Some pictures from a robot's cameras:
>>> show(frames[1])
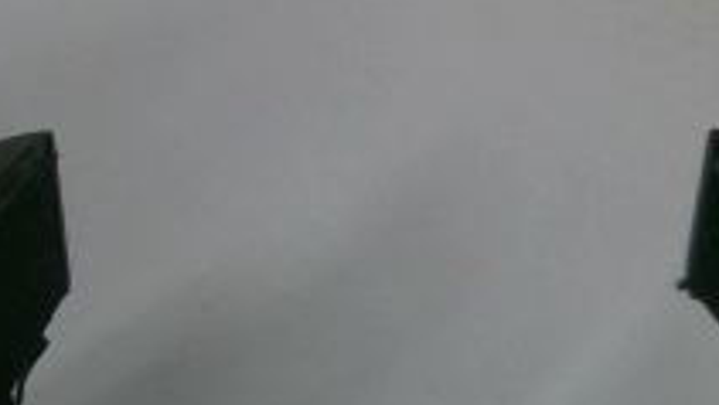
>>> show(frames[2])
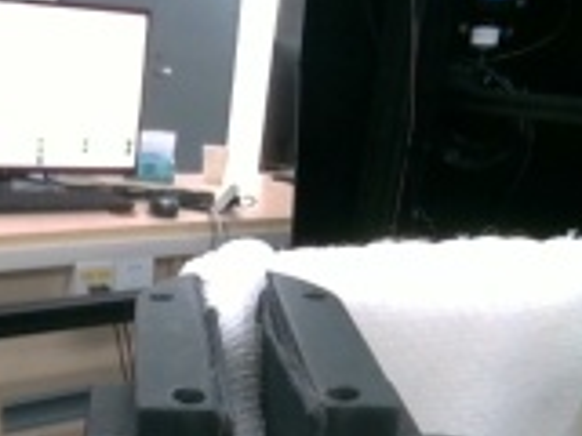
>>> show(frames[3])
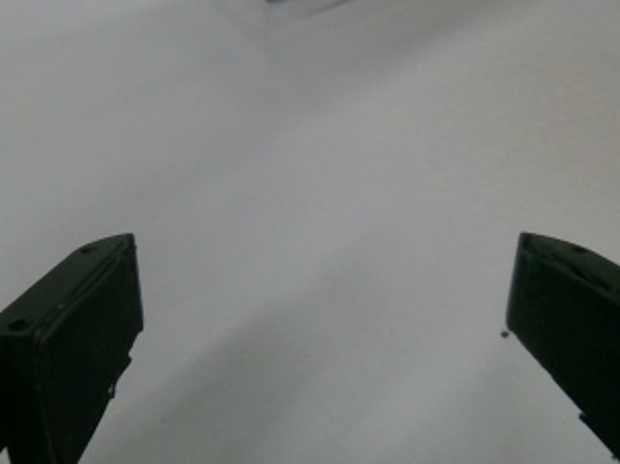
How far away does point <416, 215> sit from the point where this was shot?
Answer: 18 cm
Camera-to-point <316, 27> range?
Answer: 25 cm
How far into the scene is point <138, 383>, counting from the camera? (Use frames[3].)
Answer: 13 cm
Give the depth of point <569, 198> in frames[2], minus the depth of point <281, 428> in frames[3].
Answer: 123 cm
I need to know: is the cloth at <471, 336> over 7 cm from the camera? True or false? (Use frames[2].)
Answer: true
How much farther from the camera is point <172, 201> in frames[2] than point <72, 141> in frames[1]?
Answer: 144 cm
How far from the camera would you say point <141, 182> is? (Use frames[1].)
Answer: 14 cm
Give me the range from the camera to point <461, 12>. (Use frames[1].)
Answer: 18 cm
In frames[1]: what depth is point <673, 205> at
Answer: 17 cm
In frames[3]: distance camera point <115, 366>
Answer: 8 cm
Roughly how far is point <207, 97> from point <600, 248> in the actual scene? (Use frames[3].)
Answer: 18 cm
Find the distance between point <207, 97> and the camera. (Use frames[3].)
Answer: 20 cm
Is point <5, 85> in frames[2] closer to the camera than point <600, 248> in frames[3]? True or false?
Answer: false
